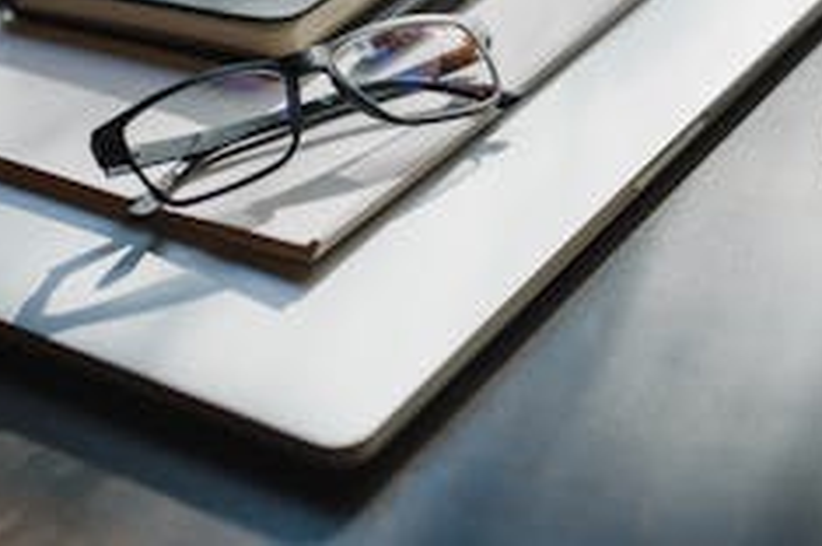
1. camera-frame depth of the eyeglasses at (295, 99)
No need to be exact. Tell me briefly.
Close to 0.76 meters.
